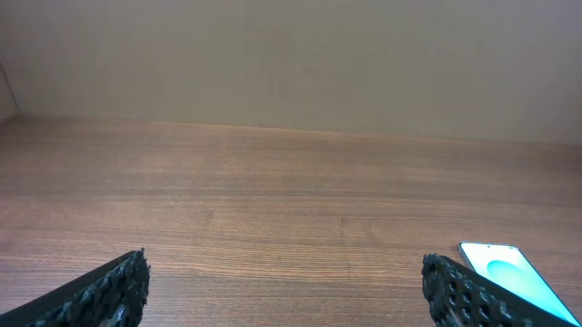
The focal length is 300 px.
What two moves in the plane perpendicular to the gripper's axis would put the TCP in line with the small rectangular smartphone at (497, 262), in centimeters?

23.1 right, 16.9 down

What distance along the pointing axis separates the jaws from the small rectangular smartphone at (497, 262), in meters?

0.174

